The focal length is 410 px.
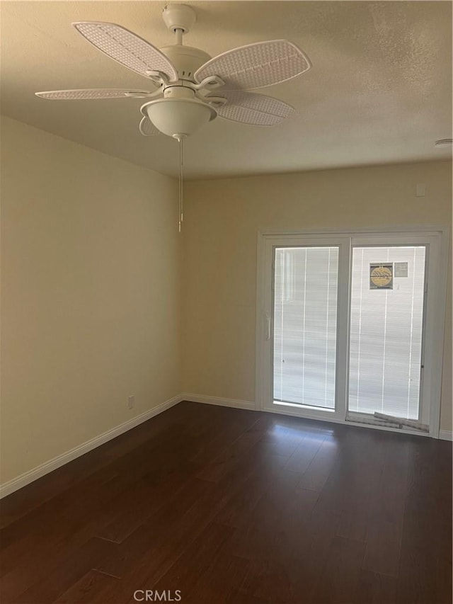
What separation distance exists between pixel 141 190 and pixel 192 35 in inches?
101

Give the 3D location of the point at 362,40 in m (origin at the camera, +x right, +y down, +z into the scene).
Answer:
(0.59, -1.13, 1.79)

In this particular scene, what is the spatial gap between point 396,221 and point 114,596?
147 inches

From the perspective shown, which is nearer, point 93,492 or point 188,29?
point 188,29

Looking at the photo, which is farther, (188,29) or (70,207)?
(70,207)

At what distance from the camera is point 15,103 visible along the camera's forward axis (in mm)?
2570

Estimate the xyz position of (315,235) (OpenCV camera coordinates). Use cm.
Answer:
(95, -71, 439)

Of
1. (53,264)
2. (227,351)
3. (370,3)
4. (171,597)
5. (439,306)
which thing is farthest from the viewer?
(227,351)

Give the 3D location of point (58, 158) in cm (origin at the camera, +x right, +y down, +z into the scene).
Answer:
(-132, -113, 324)

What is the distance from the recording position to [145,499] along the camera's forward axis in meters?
2.94

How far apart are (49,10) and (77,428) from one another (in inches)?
119

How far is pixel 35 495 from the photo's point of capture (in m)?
2.96

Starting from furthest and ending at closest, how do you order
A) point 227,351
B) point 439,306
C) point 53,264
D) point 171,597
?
point 227,351, point 439,306, point 53,264, point 171,597

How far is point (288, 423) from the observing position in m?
4.39

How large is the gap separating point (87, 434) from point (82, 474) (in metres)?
0.46

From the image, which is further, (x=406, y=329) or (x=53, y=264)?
(x=406, y=329)

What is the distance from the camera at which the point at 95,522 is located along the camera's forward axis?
8.76ft

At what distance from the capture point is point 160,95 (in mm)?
1938

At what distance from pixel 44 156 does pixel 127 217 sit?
103cm

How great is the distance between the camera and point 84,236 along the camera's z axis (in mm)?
3523

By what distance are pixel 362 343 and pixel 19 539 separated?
3.36m

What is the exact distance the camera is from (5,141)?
2.82 meters

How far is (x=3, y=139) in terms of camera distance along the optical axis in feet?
9.23
